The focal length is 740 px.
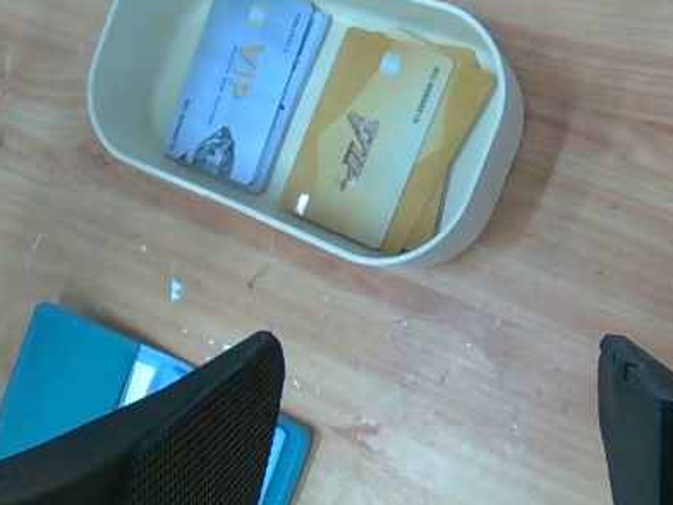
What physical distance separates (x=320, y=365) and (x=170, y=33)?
0.570 feet

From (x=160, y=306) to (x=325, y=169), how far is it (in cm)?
11.2

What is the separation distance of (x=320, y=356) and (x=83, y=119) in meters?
0.185

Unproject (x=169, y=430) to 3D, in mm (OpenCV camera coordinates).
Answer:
(-21, 23, 99)

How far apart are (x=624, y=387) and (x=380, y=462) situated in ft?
0.699

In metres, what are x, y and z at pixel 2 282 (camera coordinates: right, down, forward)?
(-0.173, 0.016, 0.427)

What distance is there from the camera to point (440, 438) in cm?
30.4

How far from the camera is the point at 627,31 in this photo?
28.0cm

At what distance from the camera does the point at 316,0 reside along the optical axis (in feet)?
1.113

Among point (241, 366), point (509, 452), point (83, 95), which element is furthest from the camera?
point (83, 95)

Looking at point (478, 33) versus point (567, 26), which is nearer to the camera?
point (478, 33)

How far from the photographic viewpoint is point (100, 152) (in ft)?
1.323

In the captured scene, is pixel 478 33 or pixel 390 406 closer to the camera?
pixel 478 33

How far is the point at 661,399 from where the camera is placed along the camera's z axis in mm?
98

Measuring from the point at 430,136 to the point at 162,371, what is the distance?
0.169m

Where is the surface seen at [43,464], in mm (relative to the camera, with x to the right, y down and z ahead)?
(-32, 24, 88)

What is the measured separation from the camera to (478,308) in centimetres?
30.1

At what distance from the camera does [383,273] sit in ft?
1.061

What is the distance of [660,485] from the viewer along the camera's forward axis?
0.093 m

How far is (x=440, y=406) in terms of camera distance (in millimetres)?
306

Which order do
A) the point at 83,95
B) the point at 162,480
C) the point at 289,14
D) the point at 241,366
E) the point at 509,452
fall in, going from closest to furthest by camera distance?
the point at 162,480 < the point at 241,366 < the point at 509,452 < the point at 289,14 < the point at 83,95

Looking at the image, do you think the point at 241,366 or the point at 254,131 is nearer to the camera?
the point at 241,366

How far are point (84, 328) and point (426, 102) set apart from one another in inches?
7.81
